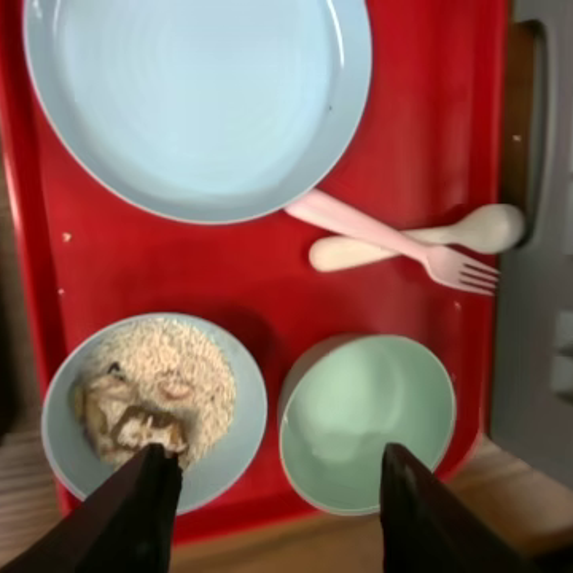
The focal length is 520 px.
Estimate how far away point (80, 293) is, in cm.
30.0
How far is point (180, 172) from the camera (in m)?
0.298
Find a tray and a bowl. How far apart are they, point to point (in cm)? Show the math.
Tray: at (116, 263), depth ≈ 30.2 cm
Bowl: at (368, 395), depth ≈ 36.3 cm
Difference in the image plane ≈ 18.1 cm
Depth difference = 36.3 − 30.2 = 6.1 cm
Distance = √(difference in the image plane² + depth difference²) = √(18.1² + 6.1²) = 19.1 cm
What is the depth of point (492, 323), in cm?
37.6
